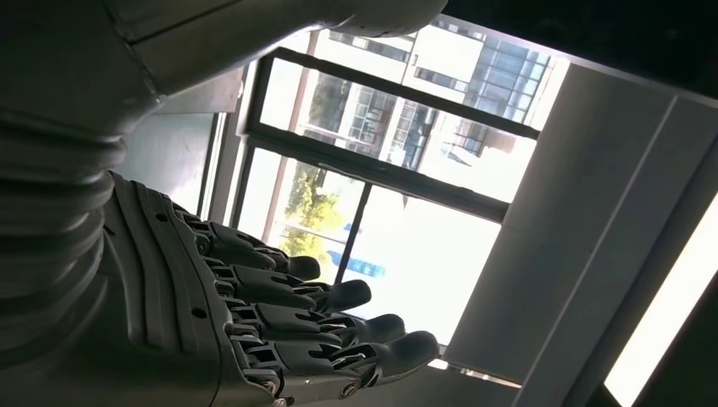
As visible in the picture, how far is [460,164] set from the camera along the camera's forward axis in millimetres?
2922

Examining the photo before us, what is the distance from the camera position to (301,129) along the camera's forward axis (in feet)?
9.953

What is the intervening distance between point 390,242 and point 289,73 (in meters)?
1.600

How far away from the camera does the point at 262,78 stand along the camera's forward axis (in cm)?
281.3

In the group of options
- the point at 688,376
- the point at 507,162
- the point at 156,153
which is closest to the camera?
the point at 156,153

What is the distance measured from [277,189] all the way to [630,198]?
2.659 metres

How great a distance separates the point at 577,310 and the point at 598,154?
1183mm

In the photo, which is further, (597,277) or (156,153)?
(597,277)

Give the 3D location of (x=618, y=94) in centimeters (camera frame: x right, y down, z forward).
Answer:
(168.7, -73.6, 234.2)

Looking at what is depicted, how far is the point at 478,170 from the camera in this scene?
9.544 feet

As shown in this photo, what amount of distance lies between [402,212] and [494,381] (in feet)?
5.273

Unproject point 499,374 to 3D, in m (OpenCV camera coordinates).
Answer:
(1.158, 1.370, 2.987)

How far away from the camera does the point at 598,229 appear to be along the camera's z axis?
2585 mm

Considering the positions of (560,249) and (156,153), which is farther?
(560,249)

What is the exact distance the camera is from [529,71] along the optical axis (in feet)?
8.902

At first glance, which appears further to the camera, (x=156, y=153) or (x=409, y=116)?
(x=409, y=116)

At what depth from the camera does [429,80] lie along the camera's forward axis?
9.368 ft

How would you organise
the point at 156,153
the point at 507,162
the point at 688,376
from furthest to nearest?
the point at 507,162 → the point at 688,376 → the point at 156,153

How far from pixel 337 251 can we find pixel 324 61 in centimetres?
157.5

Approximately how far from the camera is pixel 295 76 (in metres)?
2.902

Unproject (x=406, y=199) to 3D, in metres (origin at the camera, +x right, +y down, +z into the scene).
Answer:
(0.397, -0.068, 3.013)

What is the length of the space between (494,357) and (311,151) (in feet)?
7.376

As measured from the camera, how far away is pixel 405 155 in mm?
2970
